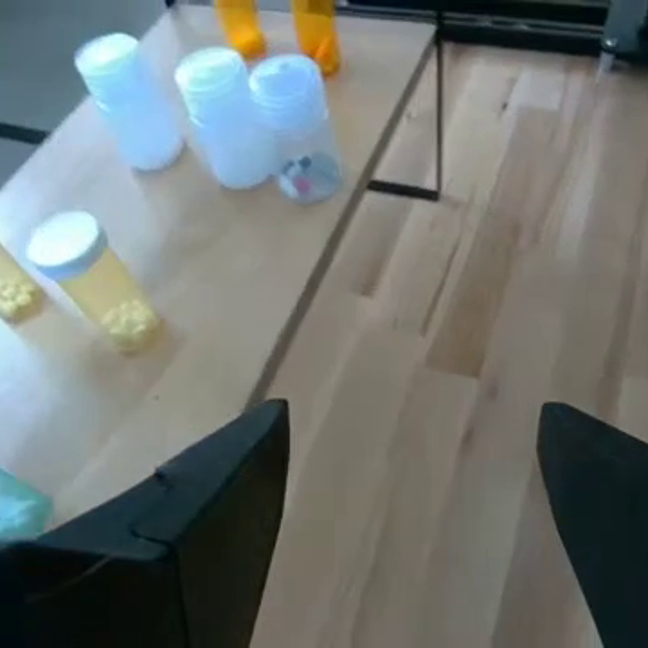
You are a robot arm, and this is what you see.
In this photo, of the white cap seen at (67, 245) and the orange bottle seen at (319, 44), the one closer to the camera is the white cap.
The breadth of the white cap seen at (67, 245) is about 2.6 centimetres.
